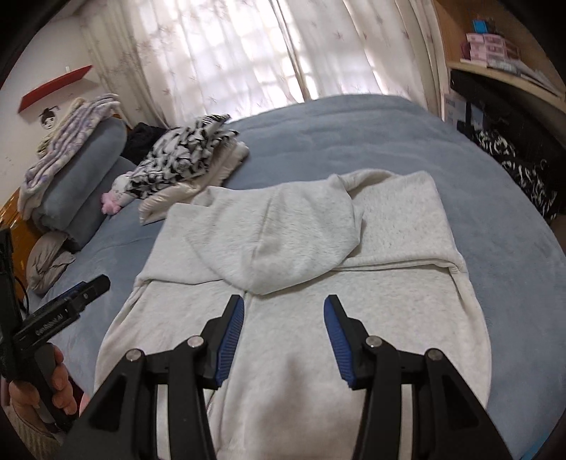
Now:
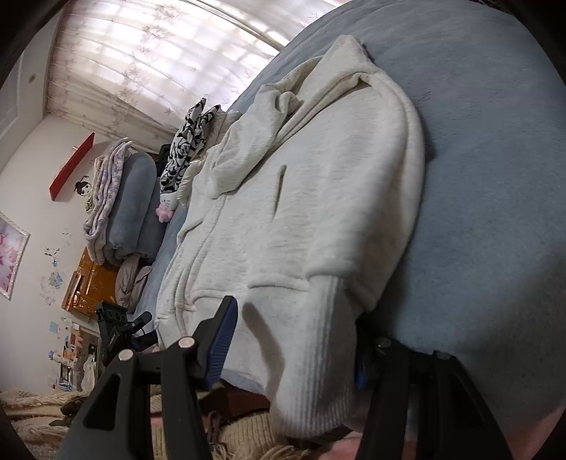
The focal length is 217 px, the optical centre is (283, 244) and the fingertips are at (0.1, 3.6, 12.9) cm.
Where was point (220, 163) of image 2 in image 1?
[262, 256]
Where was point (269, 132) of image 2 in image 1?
[333, 252]
